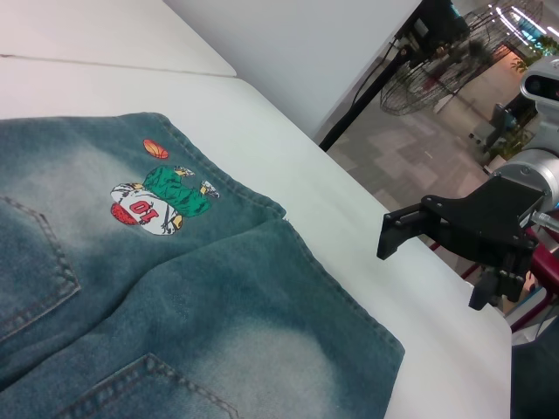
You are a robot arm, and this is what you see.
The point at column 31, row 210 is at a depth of 34.2 centimeters.
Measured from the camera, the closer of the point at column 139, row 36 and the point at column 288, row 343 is the point at column 288, row 343.
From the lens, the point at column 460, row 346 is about 62.9 centimeters away.
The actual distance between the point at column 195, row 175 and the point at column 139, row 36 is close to 32.0 centimeters.
